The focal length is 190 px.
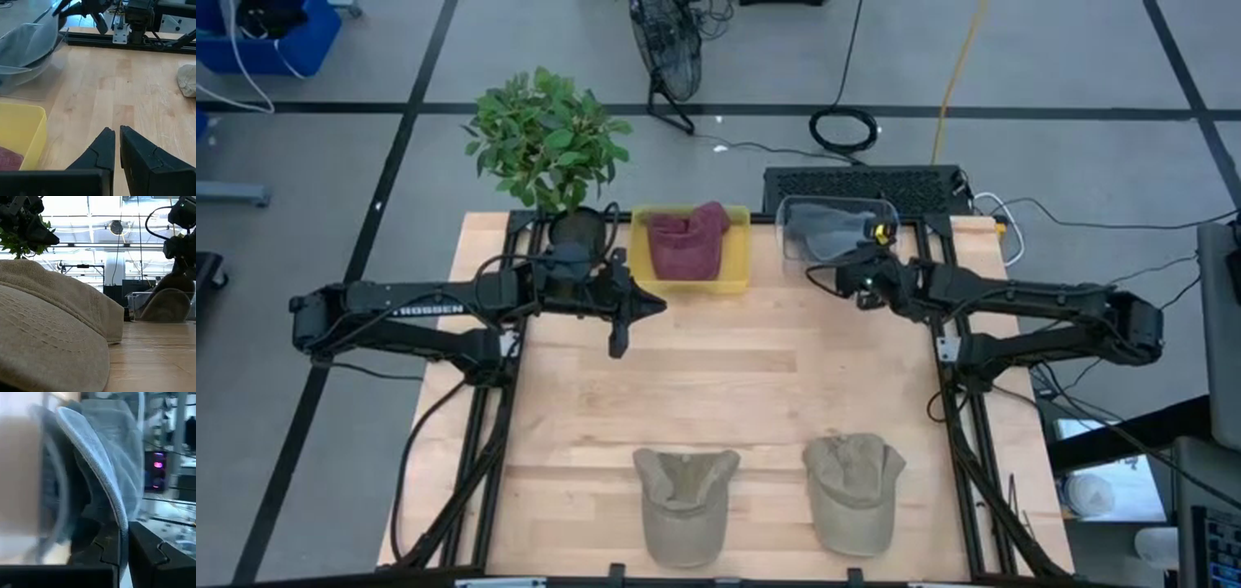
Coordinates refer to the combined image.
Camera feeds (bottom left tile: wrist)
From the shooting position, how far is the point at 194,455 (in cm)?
233.6

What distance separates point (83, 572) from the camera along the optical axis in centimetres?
3.5

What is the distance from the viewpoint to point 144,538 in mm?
78

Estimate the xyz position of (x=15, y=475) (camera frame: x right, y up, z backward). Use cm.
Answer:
(-9.6, 1.7, -22.4)

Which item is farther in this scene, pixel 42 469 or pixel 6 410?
pixel 42 469

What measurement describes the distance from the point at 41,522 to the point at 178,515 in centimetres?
288.2

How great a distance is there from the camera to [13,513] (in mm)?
227

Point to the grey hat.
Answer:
(102,451)

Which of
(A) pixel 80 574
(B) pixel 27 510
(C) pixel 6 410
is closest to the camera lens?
(A) pixel 80 574

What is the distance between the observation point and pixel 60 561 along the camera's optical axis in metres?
0.300

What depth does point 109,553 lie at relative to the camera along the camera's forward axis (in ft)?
0.214

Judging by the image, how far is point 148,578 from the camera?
64 millimetres

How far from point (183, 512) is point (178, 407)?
144.9 cm

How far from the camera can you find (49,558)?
0.279 metres

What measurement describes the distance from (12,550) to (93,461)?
190 millimetres

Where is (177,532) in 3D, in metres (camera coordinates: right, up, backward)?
(1.539, -0.828, -3.576)

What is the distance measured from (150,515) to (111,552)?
2.912m

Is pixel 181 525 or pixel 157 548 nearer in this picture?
pixel 157 548
